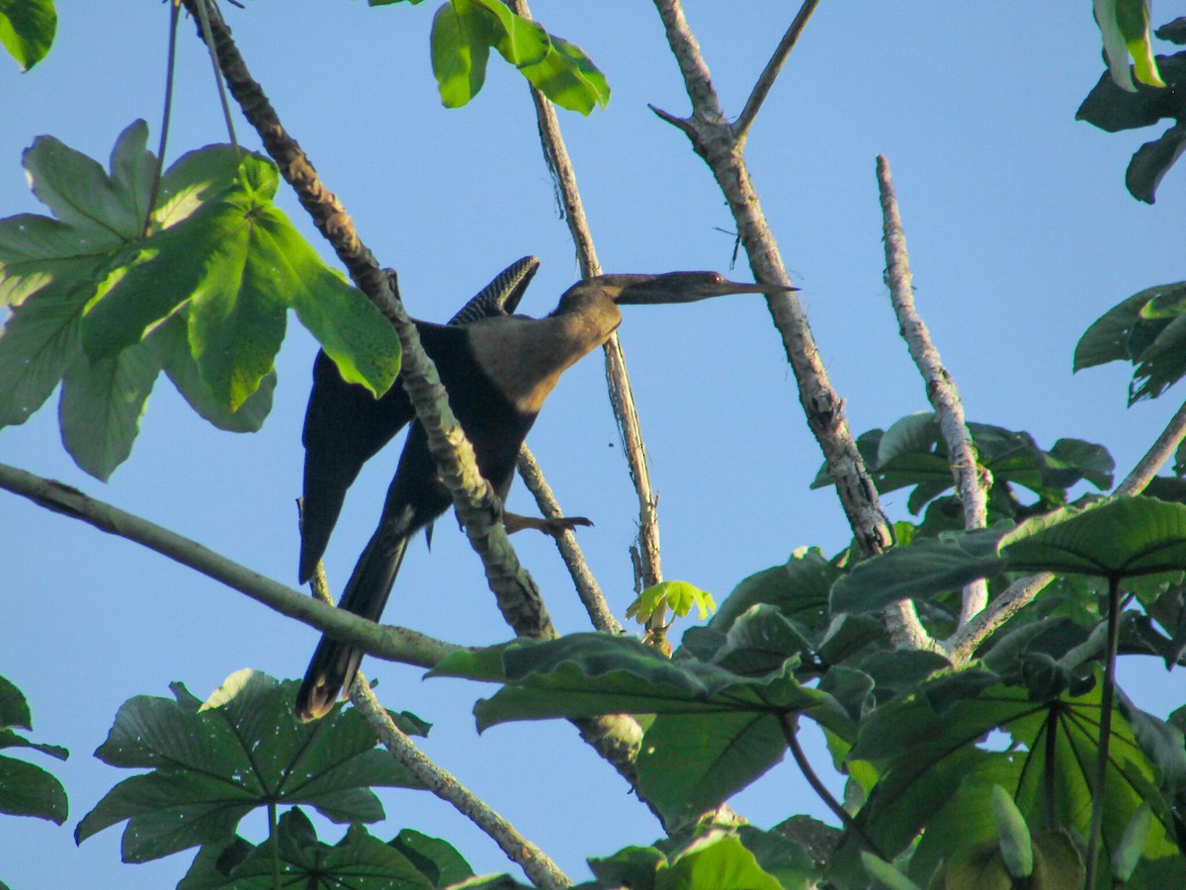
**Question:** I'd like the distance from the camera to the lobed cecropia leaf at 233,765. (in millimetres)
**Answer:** I'd estimate 1907 millimetres.

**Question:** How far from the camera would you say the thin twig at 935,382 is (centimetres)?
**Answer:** 199.0 centimetres, roughly.

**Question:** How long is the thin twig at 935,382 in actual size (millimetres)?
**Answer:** Estimated 514 millimetres.

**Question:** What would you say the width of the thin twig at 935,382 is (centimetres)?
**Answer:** Just about 2.4 centimetres.

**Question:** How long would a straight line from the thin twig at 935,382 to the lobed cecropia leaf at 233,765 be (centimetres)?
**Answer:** 88.0 centimetres

